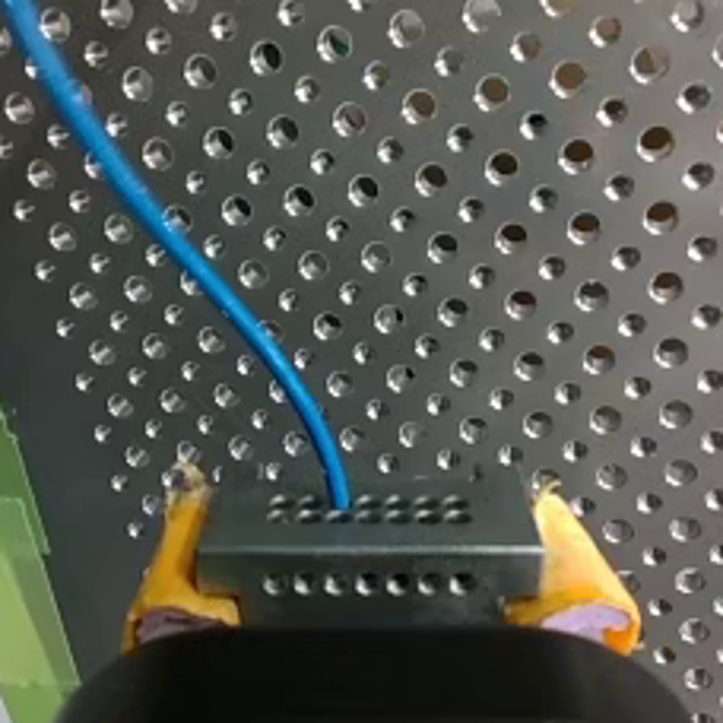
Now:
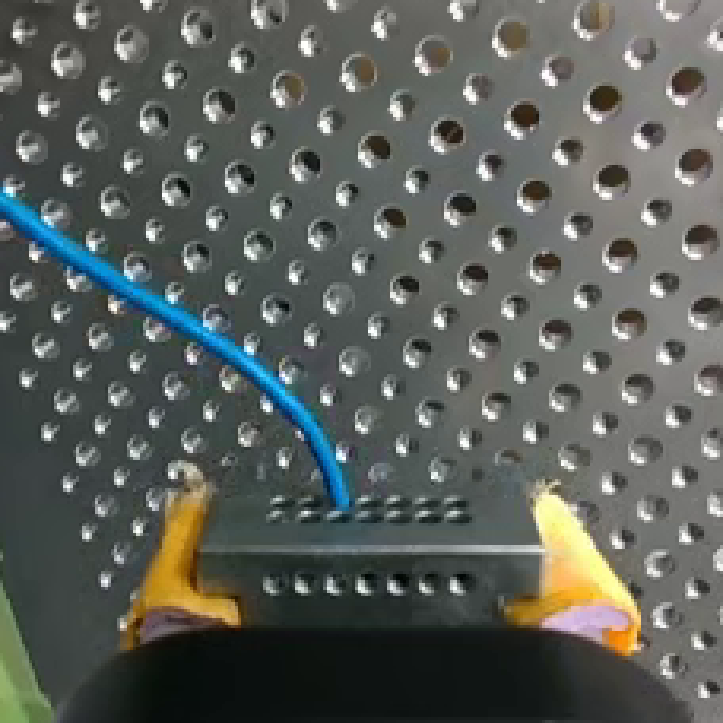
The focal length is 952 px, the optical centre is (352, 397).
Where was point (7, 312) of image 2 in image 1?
[66, 319]
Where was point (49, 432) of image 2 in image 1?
[101, 434]
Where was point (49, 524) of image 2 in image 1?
[98, 522]
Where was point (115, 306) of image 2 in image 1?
[172, 317]
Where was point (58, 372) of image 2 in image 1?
[113, 378]
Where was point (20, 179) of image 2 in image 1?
[85, 193]
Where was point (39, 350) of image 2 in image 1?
[96, 356]
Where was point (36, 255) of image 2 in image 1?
[97, 266]
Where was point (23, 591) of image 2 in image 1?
[68, 585]
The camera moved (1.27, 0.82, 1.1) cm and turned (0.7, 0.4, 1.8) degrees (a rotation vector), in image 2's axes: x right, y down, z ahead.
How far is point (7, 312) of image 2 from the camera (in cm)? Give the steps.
In image 1: (66, 319)
Lens distortion: small
Without the rotation = (66, 319) rotated by (-0.7, -0.4, -1.8) degrees = (57, 340)
Disparity in x = 57 − 7 = 50 px
Pixels from centre = 57 − 352 = -295 px
Depth = (focal length × move right − pixels from centre × move ahead) / disparity = (952 × 1.27 − (-295) × 1.1) / 50 = (1209.04 − (-324.5)) / 50 = 1533.54 / 50 = 30.7 cm
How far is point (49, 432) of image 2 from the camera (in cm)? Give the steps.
In image 1: (101, 434)
Lens distortion: small
Without the rotation = (101, 434) rotated by (-0.7, -0.4, -1.8) degrees = (95, 454)
Disparity in x = 95 − 49 = 46 px
Pixels from centre = 95 − 352 = -257 px
Depth = (focal length × move right − pixels from centre × move ahead) / disparity = (952 × 1.27 − (-257) × 1.1) / 46 = (1209.04 − (-282.7)) / 46 = 1491.74 / 46 = 32.4 cm
